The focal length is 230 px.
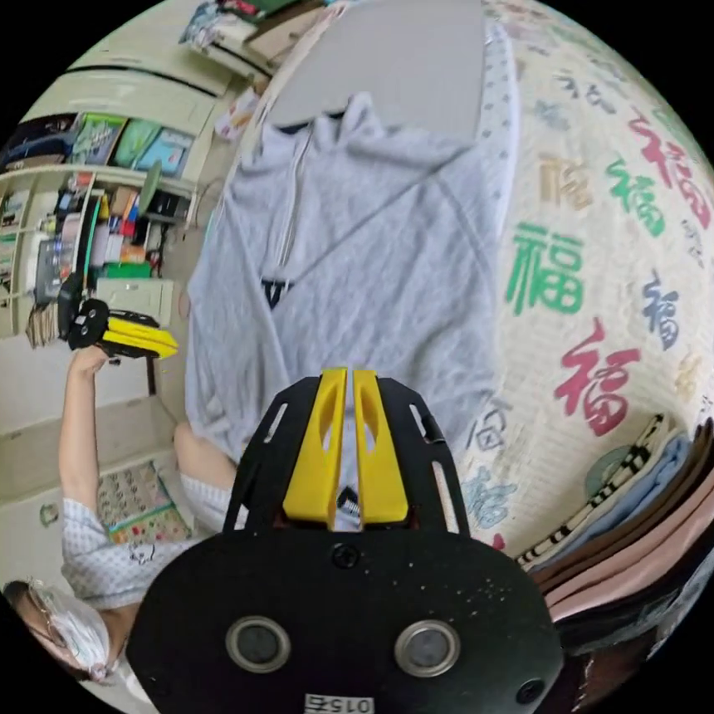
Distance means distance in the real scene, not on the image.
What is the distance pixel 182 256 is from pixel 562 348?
2549mm

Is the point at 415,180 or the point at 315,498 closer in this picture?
the point at 315,498

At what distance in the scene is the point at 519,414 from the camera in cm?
26.2

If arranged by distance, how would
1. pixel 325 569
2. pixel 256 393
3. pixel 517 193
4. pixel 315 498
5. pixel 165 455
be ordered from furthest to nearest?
pixel 165 455
pixel 256 393
pixel 517 193
pixel 315 498
pixel 325 569

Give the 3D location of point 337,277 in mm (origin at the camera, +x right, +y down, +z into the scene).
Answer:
(-29, -118, 339)

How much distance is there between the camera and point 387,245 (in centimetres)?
30.2

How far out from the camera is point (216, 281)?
501 mm

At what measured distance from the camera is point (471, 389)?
0.279 meters

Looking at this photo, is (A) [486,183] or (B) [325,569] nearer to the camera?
(B) [325,569]

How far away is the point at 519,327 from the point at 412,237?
0.179 metres

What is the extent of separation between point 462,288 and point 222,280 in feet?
1.643

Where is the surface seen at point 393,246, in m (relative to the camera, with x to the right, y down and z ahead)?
(0.049, -0.149, 0.299)

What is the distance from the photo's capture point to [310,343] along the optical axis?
368 mm

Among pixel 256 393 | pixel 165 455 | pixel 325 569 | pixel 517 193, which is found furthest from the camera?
pixel 165 455

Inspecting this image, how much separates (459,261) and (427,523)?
0.287 metres

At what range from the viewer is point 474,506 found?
0.293m

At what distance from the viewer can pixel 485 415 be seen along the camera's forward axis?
0.930ft

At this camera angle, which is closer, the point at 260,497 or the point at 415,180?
the point at 260,497

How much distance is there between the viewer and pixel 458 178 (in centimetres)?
24.9

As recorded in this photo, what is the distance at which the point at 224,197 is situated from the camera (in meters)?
0.462

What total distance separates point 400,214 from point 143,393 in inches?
144.59

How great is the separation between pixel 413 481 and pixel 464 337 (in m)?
0.246

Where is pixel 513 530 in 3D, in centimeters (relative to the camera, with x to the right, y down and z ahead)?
(25.9, 27.5, 26.4)
